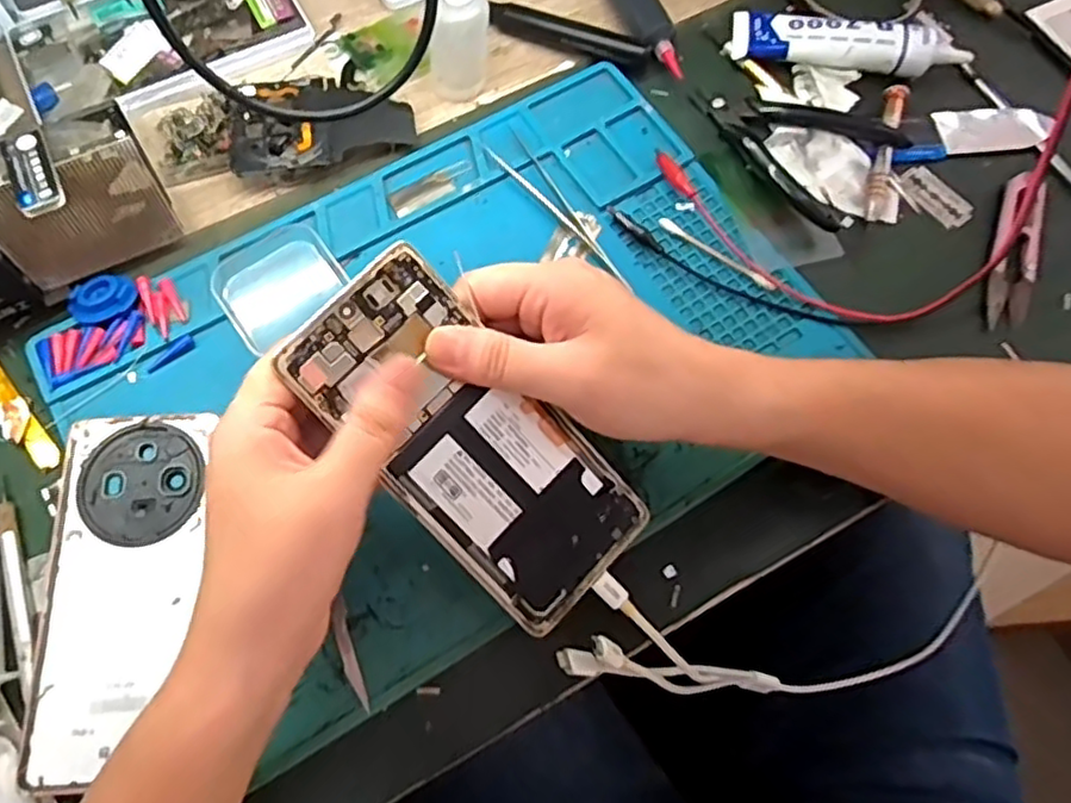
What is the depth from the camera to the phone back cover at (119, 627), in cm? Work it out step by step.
Edges: (138, 415), (83, 793)
Physical span across the view: about 17.5 cm
Span in the image = sqrt((138 - 83)^2 + (793 - 415)^2) = 382 px
Focal length: about 730 px
Distance = focal length * physical span / span in the image = 730 * 17.5 / 382 = 33.4 cm
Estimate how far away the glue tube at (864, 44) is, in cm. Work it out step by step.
Edges: (726, 44), (973, 55)
Physical span across the view: about 15.1 cm
Span in the image = sqrt((973 - 726)^2 + (55 - 44)^2) = 247 px
Distance = focal length * physical span / span in the image = 730 * 15.1 / 247 = 44.6 cm
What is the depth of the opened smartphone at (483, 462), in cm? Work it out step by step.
Edges: (328, 302), (594, 585)
Physical span across the view: about 16.1 cm
Span in the image = sqrt((594 - 328)^2 + (585 - 302)^2) = 388 px
Distance = focal length * physical span / span in the image = 730 * 16.1 / 388 = 30.3 cm
